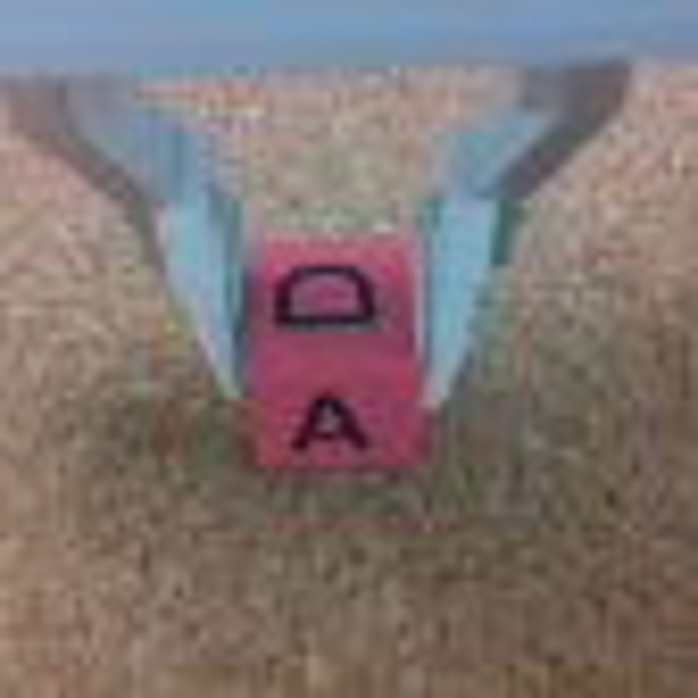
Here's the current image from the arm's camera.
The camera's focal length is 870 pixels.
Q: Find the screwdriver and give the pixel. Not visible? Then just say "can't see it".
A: can't see it
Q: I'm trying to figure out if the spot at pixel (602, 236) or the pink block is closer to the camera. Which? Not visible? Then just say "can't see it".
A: The pink block is nearer.
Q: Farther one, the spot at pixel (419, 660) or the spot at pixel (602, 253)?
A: the spot at pixel (602, 253)
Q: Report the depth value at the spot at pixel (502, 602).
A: It's 17.3 cm away.
